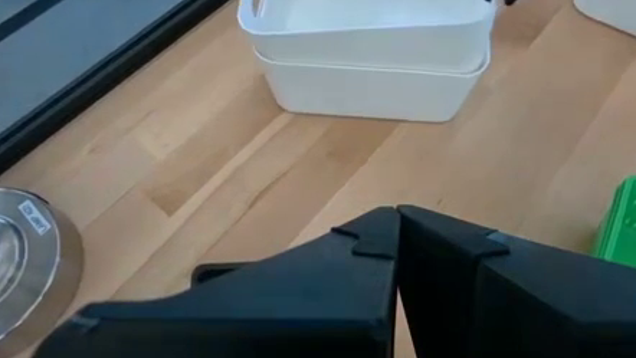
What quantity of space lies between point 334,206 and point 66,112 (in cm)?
26.5

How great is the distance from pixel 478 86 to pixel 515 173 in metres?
0.100

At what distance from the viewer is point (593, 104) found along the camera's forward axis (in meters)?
0.444

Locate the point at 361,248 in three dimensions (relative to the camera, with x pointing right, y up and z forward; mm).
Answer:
(7, -11, 76)

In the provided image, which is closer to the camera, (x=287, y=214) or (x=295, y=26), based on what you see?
(x=287, y=214)

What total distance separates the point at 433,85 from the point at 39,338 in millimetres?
363

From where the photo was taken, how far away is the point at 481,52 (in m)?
0.350

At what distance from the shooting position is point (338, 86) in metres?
0.399

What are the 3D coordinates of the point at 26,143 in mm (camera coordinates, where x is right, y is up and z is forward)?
(-260, 33, 431)

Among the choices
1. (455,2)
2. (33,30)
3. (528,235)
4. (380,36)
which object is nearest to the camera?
(380,36)

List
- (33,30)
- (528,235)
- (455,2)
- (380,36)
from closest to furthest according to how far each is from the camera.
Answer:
(380,36) < (528,235) < (455,2) < (33,30)

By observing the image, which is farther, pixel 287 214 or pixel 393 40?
pixel 287 214

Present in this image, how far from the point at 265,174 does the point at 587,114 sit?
0.319m

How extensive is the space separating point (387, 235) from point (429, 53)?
29.5 centimetres

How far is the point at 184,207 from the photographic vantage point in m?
0.410

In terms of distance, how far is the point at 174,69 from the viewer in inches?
18.77

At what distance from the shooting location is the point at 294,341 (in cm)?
3.8

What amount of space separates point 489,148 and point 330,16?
211mm

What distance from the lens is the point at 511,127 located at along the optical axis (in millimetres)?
435

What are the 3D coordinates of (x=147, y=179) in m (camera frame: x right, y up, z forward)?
(-0.150, 0.001, 0.424)

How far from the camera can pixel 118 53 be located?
18.46 inches

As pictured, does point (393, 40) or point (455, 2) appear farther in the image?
point (455, 2)

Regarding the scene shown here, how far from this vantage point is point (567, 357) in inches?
1.38
